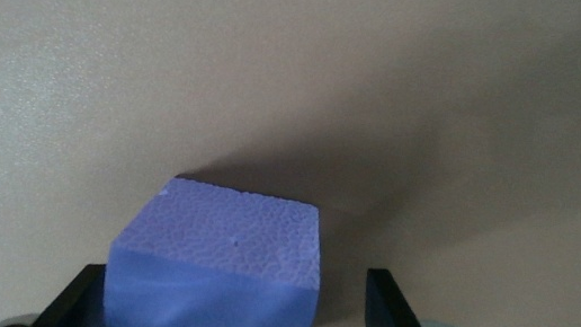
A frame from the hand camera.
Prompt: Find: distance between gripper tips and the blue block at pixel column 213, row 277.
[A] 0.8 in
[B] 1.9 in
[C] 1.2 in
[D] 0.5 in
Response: [B] 1.9 in

